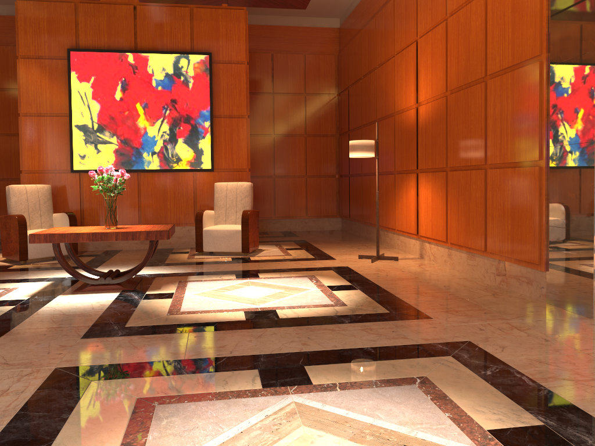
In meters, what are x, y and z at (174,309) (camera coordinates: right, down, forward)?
(-0.92, 0.81, 3.87)

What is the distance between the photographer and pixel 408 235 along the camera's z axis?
6.67 m

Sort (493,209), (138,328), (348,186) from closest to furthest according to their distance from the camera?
(138,328)
(493,209)
(348,186)

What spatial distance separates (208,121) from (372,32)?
9.41 ft

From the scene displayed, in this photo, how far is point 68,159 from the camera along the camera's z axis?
24.0 ft

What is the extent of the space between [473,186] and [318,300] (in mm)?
1962

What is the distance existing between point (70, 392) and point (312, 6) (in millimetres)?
8492

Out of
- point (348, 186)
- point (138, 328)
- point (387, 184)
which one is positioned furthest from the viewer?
point (348, 186)

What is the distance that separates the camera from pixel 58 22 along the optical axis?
7.24 meters

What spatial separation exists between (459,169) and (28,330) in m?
4.06

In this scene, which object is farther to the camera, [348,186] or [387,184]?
[348,186]

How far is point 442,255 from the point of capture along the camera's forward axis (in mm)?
5751

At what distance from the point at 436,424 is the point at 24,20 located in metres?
7.56

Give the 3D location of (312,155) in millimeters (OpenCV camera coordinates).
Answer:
(302, -913, 10102)

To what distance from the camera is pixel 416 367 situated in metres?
2.60

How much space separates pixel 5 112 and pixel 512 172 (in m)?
8.65

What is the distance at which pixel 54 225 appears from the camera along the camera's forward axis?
6881 mm

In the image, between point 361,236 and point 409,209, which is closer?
point 409,209

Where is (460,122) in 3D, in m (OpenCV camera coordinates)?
(1.63, -0.80, 5.16)

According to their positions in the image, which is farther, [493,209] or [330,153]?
[330,153]

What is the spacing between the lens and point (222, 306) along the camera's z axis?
3961 millimetres

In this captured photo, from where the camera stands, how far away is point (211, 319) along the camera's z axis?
357 cm

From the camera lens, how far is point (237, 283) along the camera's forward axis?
488cm
